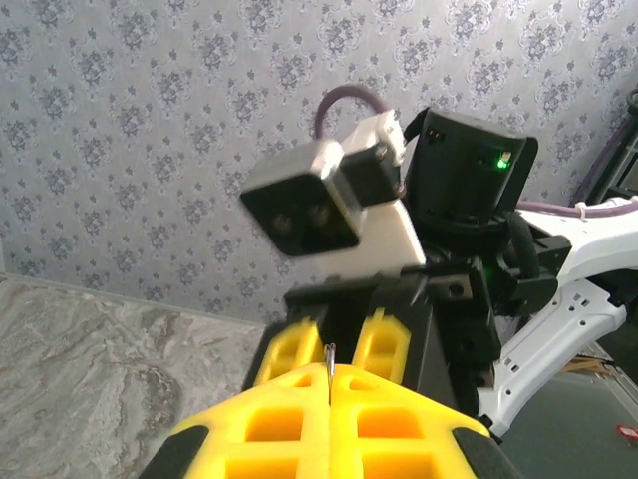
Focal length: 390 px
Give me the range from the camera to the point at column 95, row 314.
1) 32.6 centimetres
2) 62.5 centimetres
2) 62.5 centimetres
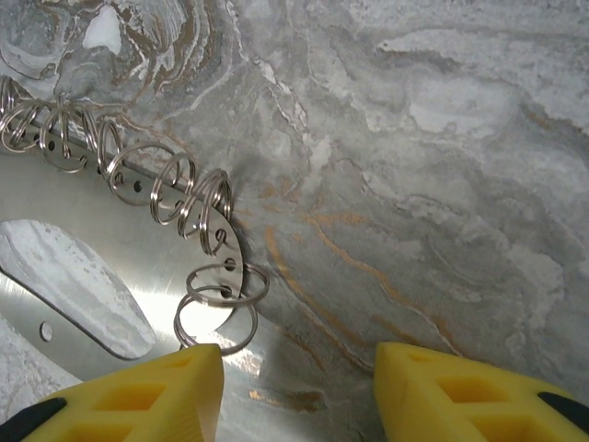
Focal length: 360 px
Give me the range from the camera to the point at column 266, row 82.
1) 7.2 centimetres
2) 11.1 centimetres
2) 11.1 centimetres
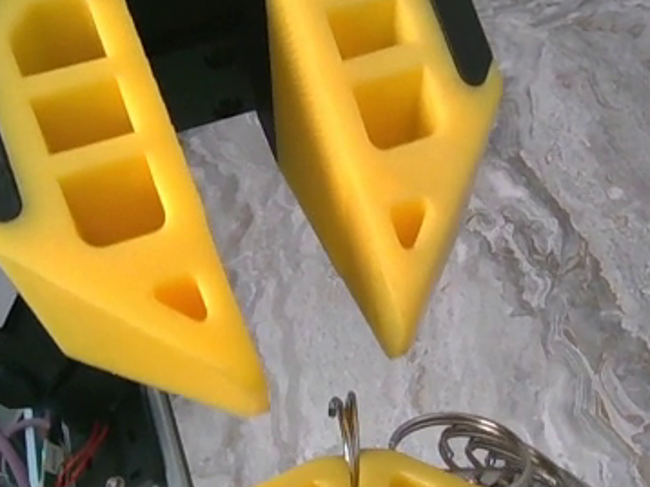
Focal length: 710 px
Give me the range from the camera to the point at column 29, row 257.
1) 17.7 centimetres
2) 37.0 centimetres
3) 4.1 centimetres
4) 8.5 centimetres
4) 8.5 centimetres
